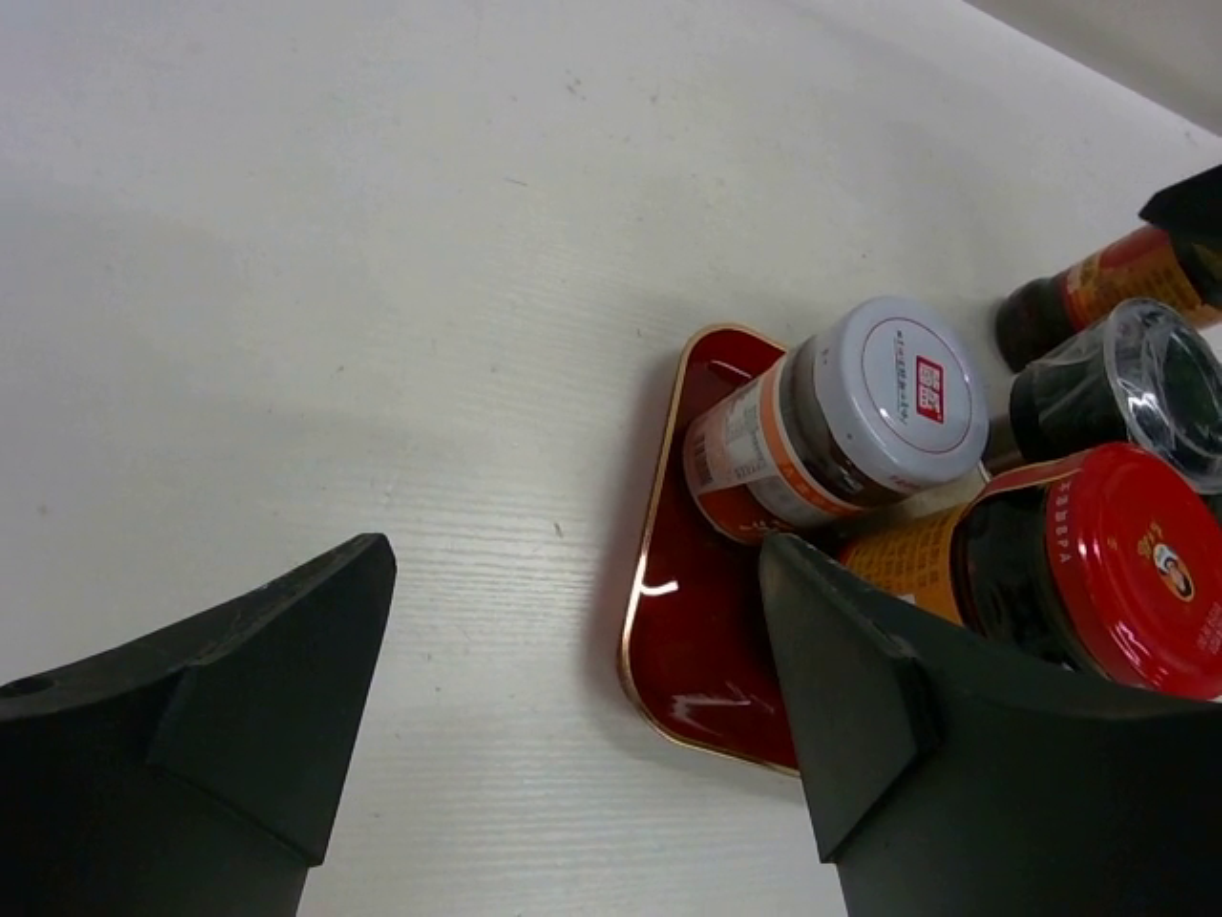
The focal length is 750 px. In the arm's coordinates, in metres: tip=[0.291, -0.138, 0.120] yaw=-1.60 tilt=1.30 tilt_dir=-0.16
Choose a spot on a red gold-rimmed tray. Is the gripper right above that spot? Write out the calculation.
Red gold-rimmed tray: pixel (697, 673)
Where the gripper would land: (438, 635)
Gap right in the image: about 0.094 m
Gap up in the image: about -0.007 m
Image right, in the arm's axes = (cos(yaw), sin(yaw)) = (cos(-1.60), sin(-1.60)) = (-0.029, -1.000)
Image up, in the arm's axes = (-sin(yaw), cos(yaw)) = (1.000, -0.029)
Move = gap right * image right + gap up * image up = 0.094 * (-0.029, -1.000) + (-0.007) * (1.000, -0.029) = (-0.010, -0.094) m
Goal = tip + move = (0.291, -0.138) + (-0.010, -0.094) = (0.281, -0.232) m
Distance to move = sqrt((-0.010)^2 + (-0.094)^2) = 0.095 m
Lined up (within 0.02 m)? 0.095 >= 0.02, so no
